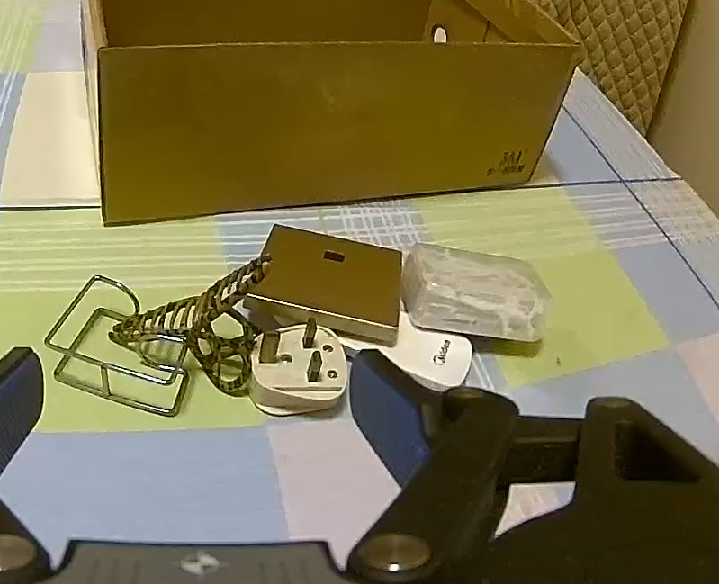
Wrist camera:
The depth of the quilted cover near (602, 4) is 91.2 cm.
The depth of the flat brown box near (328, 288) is 38.4 cm.
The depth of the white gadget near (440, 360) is 37.7 cm.
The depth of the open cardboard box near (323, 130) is 41.2 cm.
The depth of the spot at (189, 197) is 41.4 cm.
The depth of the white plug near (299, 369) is 34.5 cm.
